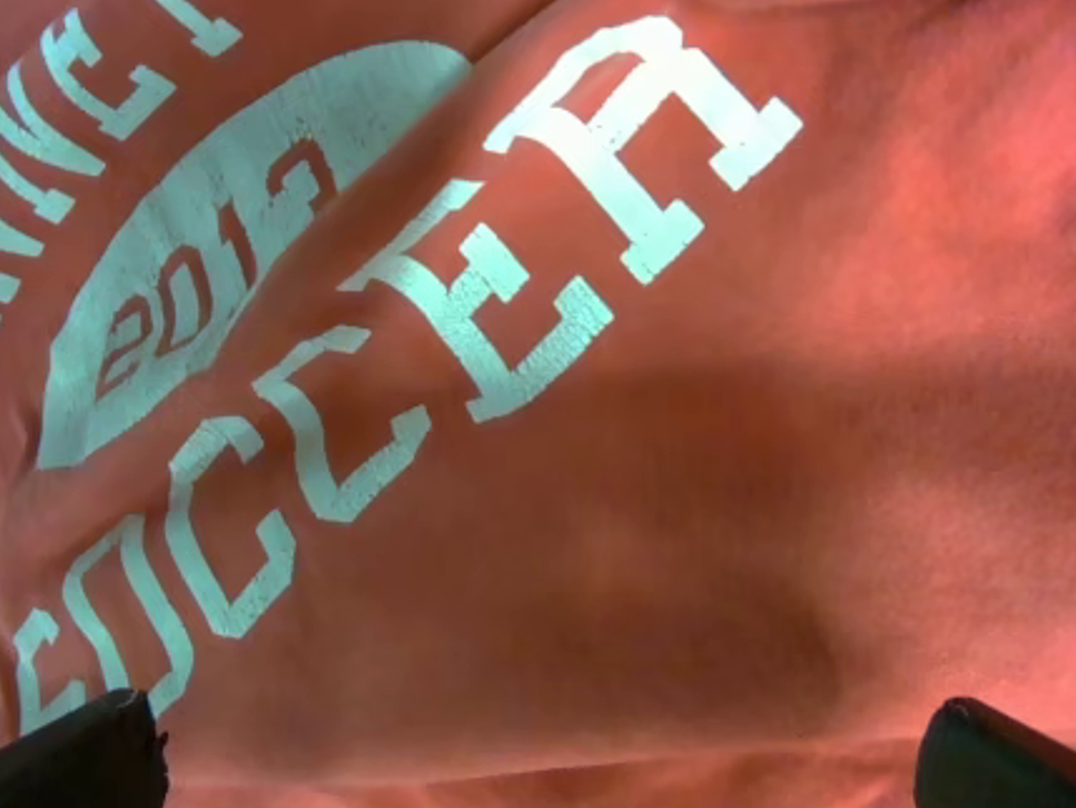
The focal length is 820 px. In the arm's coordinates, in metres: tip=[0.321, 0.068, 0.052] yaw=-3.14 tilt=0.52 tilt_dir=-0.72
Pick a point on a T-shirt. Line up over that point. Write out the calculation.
T-shirt: at (573, 390)
Where the gripper would land: (652, 620)
Offset right in the picture ≈ -0.018 m
Offset up in the picture ≈ 0.038 m
Picture right, in the arm's axes = (cos(yaw), sin(yaw)) = (cos(-3.14), sin(-3.14)) = (-1.000, -0.002)
Picture up, in the arm's axes = (-sin(yaw), cos(yaw)) = (0.002, -1.000)
Move = offset right × picture right + offset up × picture up = -0.018 × (-1.000, -0.002) + 0.038 × (0.002, -1.000) = (0.018, -0.038) m
Target = tip + move = (0.321, 0.068) + (0.018, -0.038) = (0.339, 0.030) m
Distance to move = √(0.018² + (-0.038)²) = 0.042 m
Lined up before moving (within 0.02 m)? 0.042 ≥ 0.02, so no
